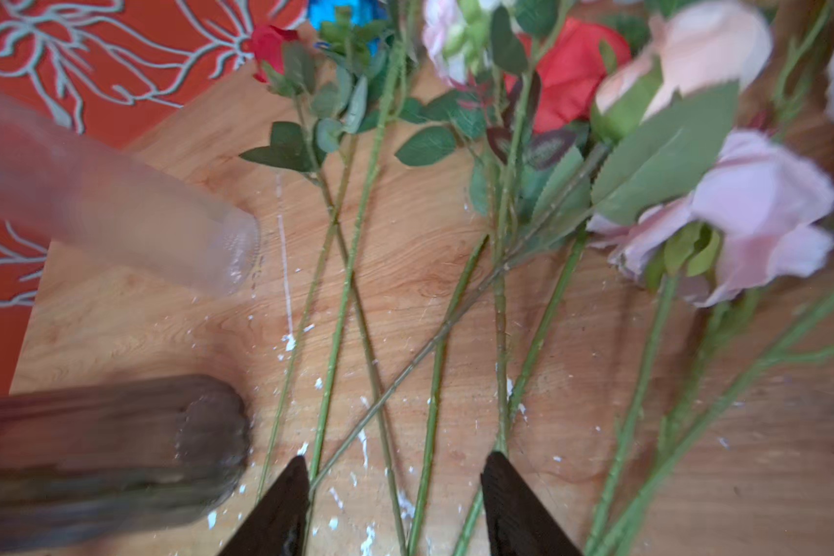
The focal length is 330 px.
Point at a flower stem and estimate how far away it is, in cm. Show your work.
Position in the image: (626, 437)
Opposite edges: (591, 549), (674, 275)
Size in the image = sqrt((674 - 591)^2 + (549 - 275)^2) = 286 px
Physical size: about 12.4 cm
Distance from the camera = focal length * physical size / size in the image = 330 * 12.4 / 286 = 14.3 cm
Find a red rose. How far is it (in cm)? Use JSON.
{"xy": [571, 67], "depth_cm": 17.4}
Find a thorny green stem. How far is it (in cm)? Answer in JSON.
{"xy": [775, 354], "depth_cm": 14.3}
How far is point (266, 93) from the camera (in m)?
0.390
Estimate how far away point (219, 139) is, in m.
0.410
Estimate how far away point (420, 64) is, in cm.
28.9
